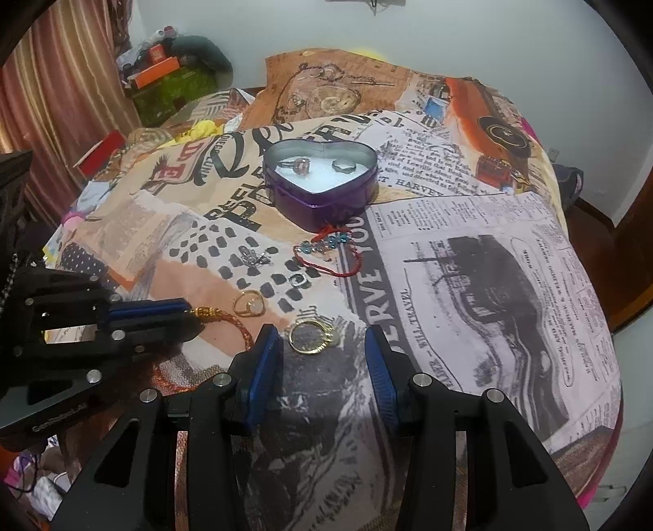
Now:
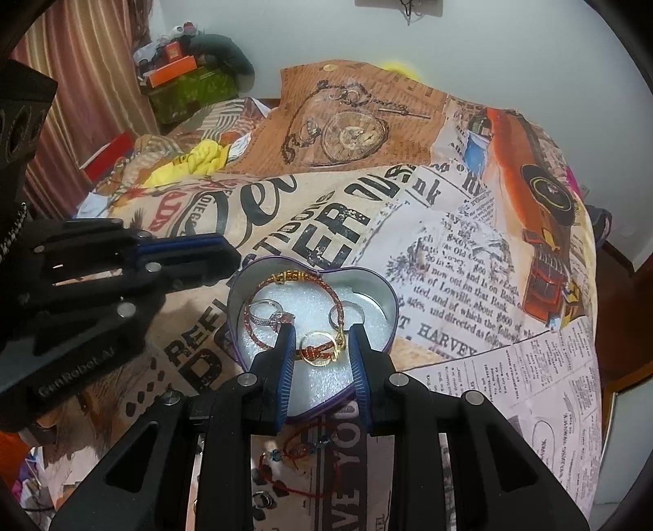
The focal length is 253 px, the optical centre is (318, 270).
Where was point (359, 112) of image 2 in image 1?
[335, 86]
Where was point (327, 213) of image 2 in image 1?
[321, 130]
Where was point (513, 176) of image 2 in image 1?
[470, 124]
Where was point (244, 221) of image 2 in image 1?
[257, 148]
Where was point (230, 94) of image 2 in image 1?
[211, 91]
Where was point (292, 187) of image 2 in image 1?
[290, 128]
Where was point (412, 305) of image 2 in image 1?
[388, 171]
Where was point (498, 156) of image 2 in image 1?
[456, 111]
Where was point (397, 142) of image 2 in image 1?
[367, 103]
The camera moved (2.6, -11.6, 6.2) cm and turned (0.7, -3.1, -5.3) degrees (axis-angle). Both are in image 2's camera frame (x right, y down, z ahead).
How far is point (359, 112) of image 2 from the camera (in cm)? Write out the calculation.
In image 1: (335, 86)
Lens distortion: too large to triangulate
Depth ≈ 43.1 cm
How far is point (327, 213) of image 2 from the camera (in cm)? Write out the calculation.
In image 1: (321, 130)
Lens distortion: too large to triangulate
Depth ≈ 21.5 cm
